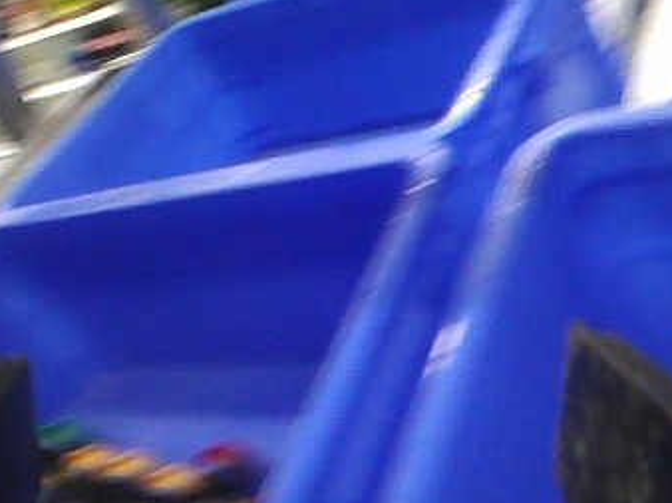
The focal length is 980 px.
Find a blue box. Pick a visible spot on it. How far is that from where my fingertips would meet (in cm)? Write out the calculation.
Where the fingertips would meet: pixel (301, 416), depth ≈ 11.7 cm
Blue box: pixel (412, 46), depth ≈ 85.7 cm
Ahead = object depth - fingertip depth = 85.7 - 11.7 = 74.0 cm
Right of the fingertips ≈ 11.7 cm
Down from the fingertips ≈ -12.1 cm
Total distance = sqrt(ahead^2 + right^2 + down^2) = sqrt(74.0^2 + 11.7^2 + (-12.1)^2) = 75.9 cm
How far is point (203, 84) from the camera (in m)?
0.975
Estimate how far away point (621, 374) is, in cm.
10.0
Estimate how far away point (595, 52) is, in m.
0.726
